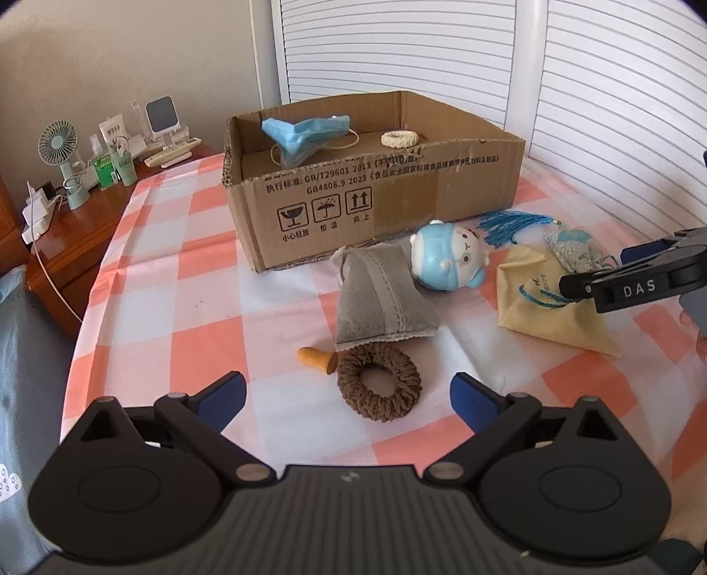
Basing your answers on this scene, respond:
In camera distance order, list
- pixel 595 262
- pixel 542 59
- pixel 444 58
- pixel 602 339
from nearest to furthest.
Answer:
pixel 602 339 → pixel 595 262 → pixel 542 59 → pixel 444 58

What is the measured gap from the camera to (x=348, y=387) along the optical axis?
0.167 m

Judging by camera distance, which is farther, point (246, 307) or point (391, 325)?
point (246, 307)

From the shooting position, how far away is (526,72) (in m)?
0.353

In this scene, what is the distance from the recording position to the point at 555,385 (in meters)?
0.164

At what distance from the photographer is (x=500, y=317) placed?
0.202 metres

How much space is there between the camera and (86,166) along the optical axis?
54.8cm

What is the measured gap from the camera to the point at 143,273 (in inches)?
10.14

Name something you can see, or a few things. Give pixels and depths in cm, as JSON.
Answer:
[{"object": "brown scrunchie", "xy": [379, 382], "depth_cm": 17.3}, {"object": "checked table", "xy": [199, 283], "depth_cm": 24.6}]

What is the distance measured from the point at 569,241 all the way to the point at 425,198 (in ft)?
0.422

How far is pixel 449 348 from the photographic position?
19.2 cm

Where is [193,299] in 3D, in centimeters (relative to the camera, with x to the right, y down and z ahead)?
(-12.0, 0.1, 23.5)

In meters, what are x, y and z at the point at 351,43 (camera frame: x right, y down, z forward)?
(0.004, -0.596, 0.604)

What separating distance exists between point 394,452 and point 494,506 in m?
0.112

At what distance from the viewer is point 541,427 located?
79mm

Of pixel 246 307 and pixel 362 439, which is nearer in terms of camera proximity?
pixel 362 439

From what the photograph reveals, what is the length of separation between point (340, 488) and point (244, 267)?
0.227 metres

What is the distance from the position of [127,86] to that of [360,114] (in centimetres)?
70.7
